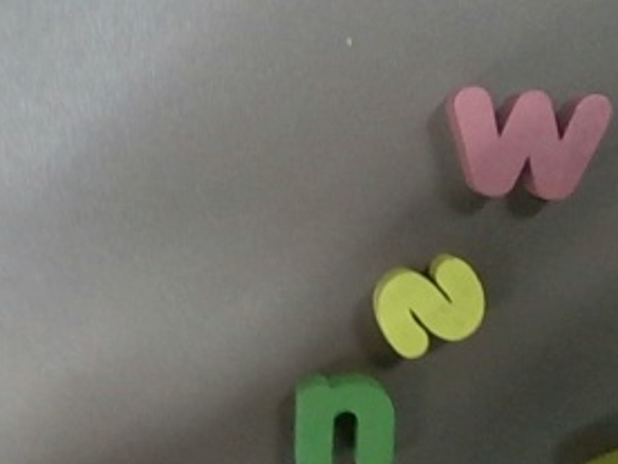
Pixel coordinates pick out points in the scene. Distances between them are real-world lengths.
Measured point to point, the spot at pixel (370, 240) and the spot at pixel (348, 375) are 3.3cm apart.
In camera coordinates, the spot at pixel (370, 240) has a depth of 20.8cm.
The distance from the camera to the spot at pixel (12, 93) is 19.2cm.
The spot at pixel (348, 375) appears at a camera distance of 21.0cm.
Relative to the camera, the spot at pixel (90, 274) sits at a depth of 20.0cm.
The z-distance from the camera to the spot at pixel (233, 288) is 20.5cm.
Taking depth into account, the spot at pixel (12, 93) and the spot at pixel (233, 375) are 8.4cm apart.
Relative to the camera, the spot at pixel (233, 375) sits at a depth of 20.7cm.
